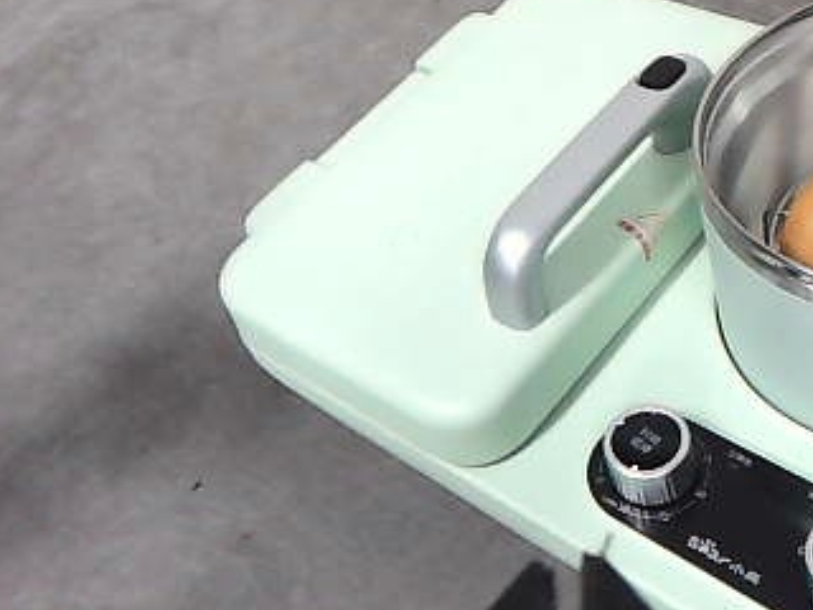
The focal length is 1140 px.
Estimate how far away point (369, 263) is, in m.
0.489
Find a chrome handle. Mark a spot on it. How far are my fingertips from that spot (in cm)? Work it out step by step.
Where the fingertips would meet: at (570, 599), depth ≈ 12.3 cm
Chrome handle: at (656, 105), depth ≈ 46.3 cm
Ahead = object depth - fingertip depth = 46.3 - 12.3 = 34.0 cm
Right of the fingertips ≈ 3.7 cm
Down from the fingertips ≈ -11.8 cm
Straight-line distance = √(ahead² + right² + down²) = √(34.0² + 3.7² + (-11.8)²) = 36.2 cm
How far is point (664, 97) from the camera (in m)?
0.464
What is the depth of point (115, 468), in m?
0.561
